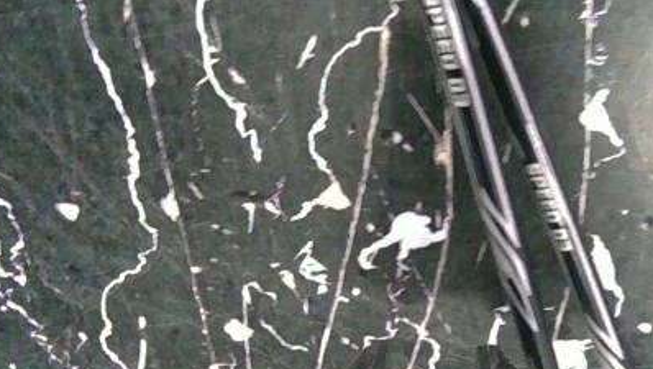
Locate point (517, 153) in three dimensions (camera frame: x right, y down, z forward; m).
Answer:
(0.038, -0.006, 0.139)

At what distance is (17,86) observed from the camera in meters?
0.17

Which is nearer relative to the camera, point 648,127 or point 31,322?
point 648,127

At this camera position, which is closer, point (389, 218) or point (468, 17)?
point (468, 17)

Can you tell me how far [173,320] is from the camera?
0.613 feet

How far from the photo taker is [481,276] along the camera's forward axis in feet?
0.51

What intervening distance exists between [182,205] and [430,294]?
60mm

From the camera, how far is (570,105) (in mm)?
132

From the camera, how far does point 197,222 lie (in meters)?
0.17

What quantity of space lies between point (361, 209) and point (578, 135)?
4.9 centimetres

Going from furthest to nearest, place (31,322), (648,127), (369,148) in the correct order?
(31,322) > (369,148) > (648,127)

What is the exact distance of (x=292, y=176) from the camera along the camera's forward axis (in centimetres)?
15.7

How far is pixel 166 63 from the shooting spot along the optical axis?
154 millimetres

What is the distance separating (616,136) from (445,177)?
35 millimetres

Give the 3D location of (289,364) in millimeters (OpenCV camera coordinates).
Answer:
(-9, 47, 183)

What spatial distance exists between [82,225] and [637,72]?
13.0 cm

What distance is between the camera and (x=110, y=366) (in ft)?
0.66

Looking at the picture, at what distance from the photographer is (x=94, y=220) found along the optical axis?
17.9 centimetres

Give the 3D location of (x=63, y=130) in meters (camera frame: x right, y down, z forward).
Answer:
(-0.057, -0.011, 0.169)

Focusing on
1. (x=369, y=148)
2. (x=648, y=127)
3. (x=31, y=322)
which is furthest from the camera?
(x=31, y=322)

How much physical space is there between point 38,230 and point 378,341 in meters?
0.09

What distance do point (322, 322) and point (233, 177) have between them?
0.04 m

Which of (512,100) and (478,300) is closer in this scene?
(512,100)
